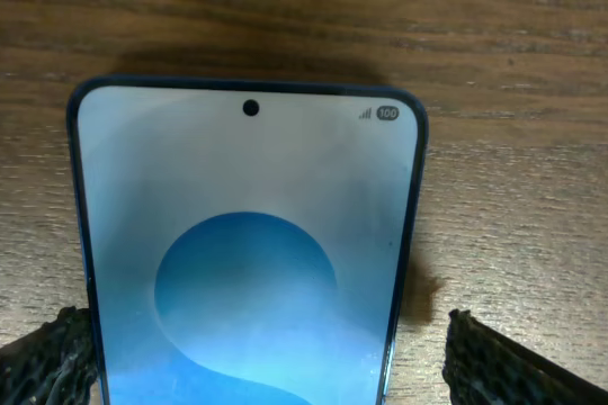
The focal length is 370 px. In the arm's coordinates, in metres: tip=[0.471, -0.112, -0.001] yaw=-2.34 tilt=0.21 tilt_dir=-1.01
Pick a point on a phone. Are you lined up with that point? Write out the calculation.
Phone: at (249, 178)
Going straight down, the gripper lands at: (277, 332)
Error right in the image ~ -0.007 m
Error up in the image ~ 0.042 m
Image right, in the arm's axes = (cos(yaw), sin(yaw)) = (cos(-2.34), sin(-2.34)) = (-0.696, -0.718)
Image up, in the arm's axes = (-sin(yaw), cos(yaw)) = (0.718, -0.696)
Move = error right * image right + error up * image up = -0.007 * (-0.696, -0.718) + 0.042 * (0.718, -0.696) = (0.035, -0.024) m
New position = tip + move = (0.471, -0.112) + (0.035, -0.024) = (0.506, -0.136) m
Distance to move = sqrt(0.035**2 + (-0.024)**2) = 0.042 m
Lined up (within 0.02 m)? 0.042 >= 0.02, so no
